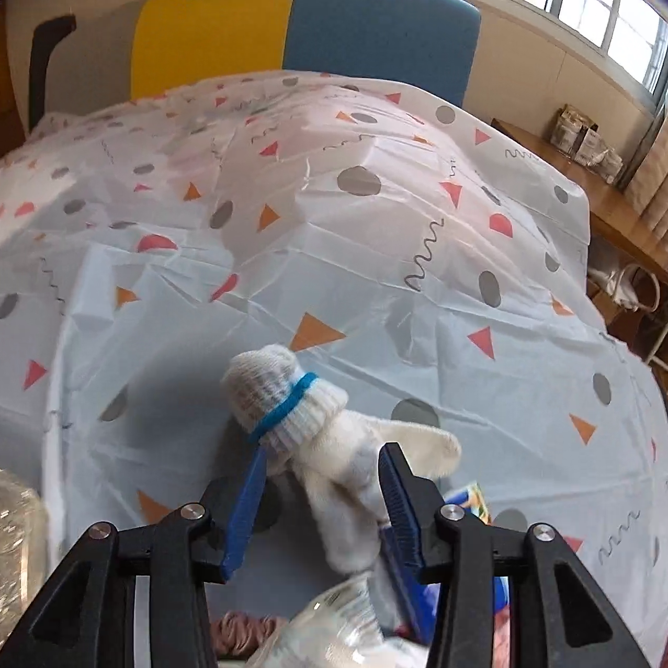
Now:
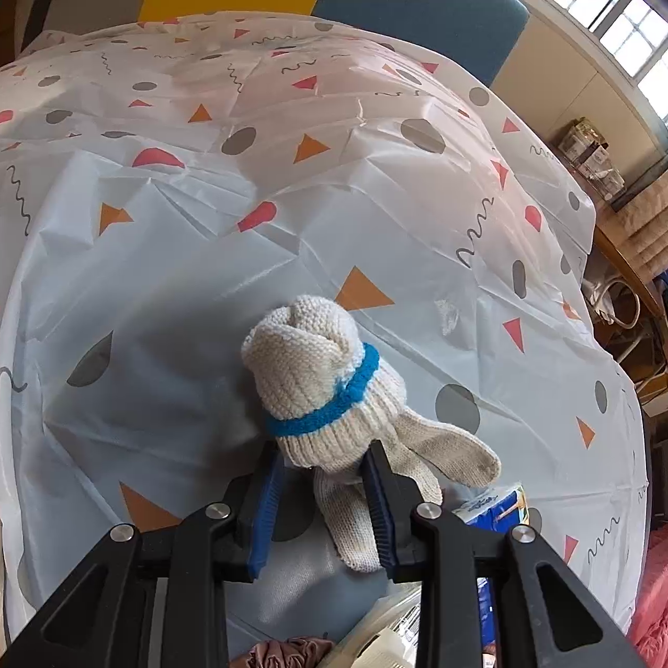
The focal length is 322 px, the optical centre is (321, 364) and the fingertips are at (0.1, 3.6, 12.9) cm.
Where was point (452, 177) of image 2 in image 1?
[391, 212]
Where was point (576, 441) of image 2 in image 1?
[570, 437]
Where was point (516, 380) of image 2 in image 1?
[484, 386]
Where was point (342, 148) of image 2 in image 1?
[289, 213]
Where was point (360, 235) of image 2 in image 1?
[305, 286]
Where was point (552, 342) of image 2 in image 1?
[532, 343]
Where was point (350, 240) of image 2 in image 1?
[296, 293]
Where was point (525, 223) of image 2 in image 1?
[490, 232]
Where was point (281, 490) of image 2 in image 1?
[260, 494]
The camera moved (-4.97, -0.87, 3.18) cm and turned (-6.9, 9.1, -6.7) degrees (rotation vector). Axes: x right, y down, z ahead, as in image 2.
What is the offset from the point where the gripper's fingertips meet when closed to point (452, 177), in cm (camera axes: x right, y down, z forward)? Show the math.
In image 1: (391, 212)
Lens distortion: too large to triangulate
Estimated depth ≈ 15.8 cm
Right of the camera ≈ 7.9 cm
Down from the camera ≈ -11.3 cm
From the fingertips = (right, down, depth) - fingertips = (7.9, -11.3, 15.8) - (0.1, 3.6, 12.9) = (7.8, -14.9, 2.9) cm
Between the fingers? no
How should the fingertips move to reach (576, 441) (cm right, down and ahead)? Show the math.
In image 1: (570, 437)
Lens distortion: too large to triangulate
Estimated depth ≈ 18.6 cm
Right of the camera ≈ 19.8 cm
Down from the camera ≈ 6.0 cm
From the fingertips = (right, down, depth) - fingertips = (19.8, 6.0, 18.6) - (0.1, 3.6, 12.9) = (19.7, 2.4, 5.7) cm
Between the fingers? no
